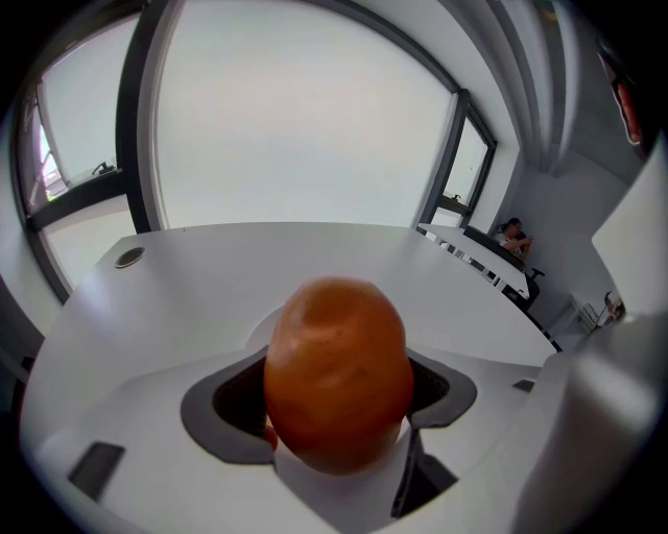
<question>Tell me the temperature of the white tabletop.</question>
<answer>Can't tell from the photo</answer>
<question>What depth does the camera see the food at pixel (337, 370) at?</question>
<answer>6.1 centimeters</answer>
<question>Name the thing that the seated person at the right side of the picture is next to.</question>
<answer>A white table</answer>
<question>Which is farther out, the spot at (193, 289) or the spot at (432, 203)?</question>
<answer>The spot at (432, 203)</answer>
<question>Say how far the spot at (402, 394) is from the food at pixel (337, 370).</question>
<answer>4.1 centimeters</answer>
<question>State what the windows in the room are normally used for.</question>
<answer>Letting in daylight</answer>
